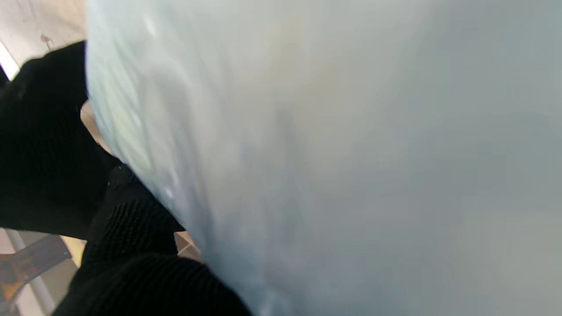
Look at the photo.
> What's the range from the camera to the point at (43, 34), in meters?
0.36 m
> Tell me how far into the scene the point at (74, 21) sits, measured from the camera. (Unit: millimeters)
268 mm
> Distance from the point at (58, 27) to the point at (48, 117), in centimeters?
31 cm
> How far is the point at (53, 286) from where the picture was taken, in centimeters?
46 cm
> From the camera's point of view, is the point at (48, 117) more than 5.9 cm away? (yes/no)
yes
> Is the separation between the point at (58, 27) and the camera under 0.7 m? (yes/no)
yes
